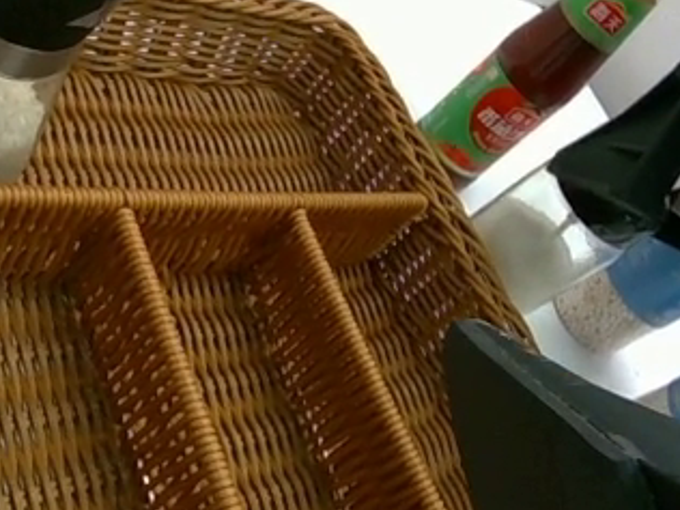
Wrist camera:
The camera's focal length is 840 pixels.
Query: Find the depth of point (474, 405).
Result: Close to 13.3 cm.
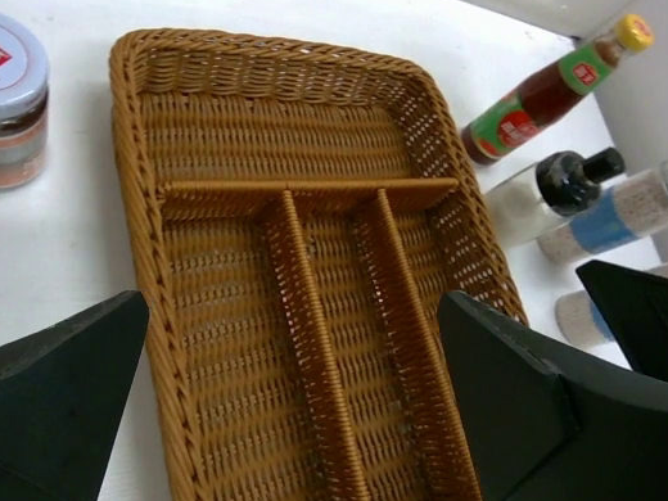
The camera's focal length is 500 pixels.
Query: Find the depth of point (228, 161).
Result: Close to 39.5 cm.
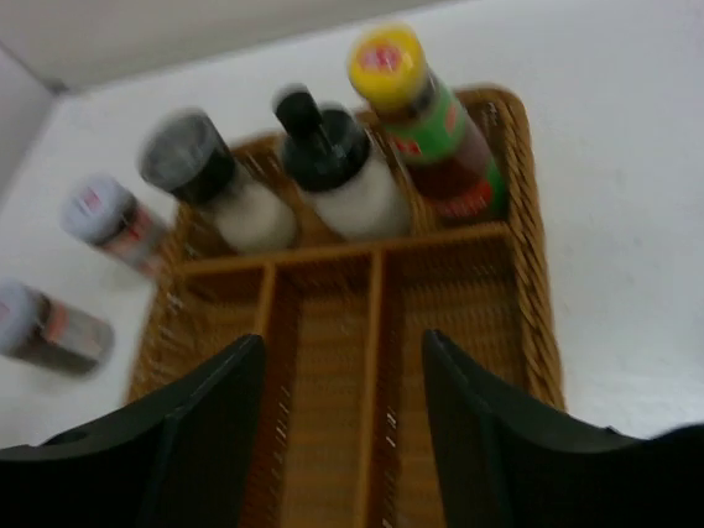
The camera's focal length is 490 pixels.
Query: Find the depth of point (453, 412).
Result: Close to 10.0 cm.
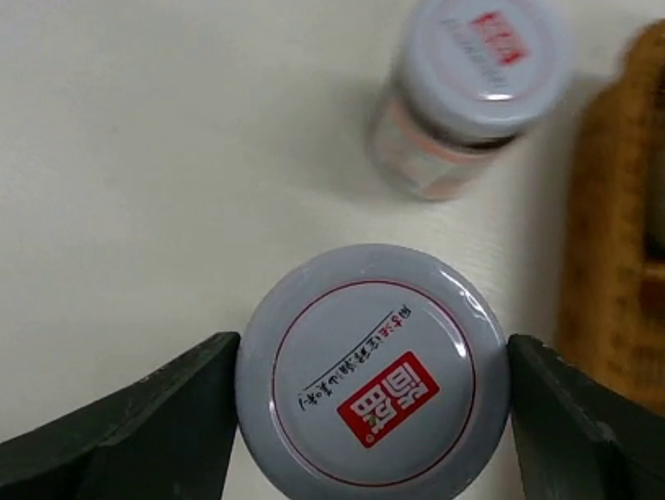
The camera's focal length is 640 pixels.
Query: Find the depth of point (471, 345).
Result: Close to 13.2 cm.
